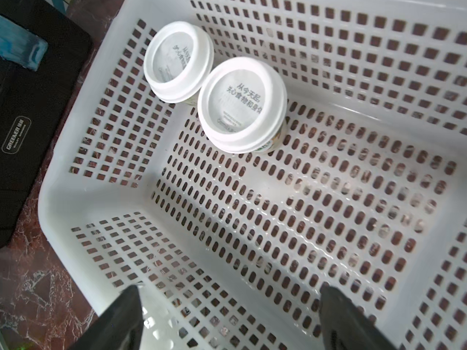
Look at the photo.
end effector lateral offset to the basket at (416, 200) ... right 5.8in
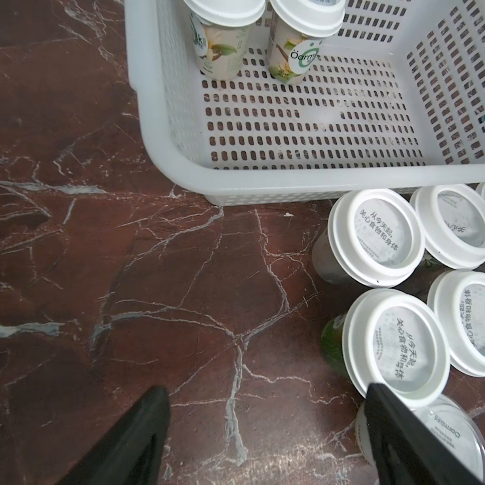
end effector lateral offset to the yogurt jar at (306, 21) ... right 1.4in
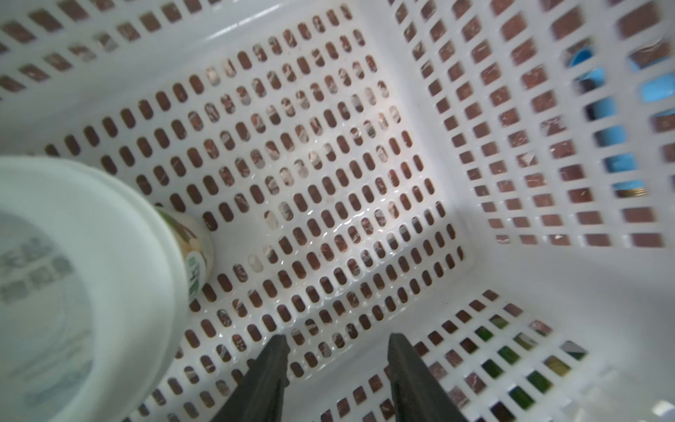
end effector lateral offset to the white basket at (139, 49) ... left 3.8in
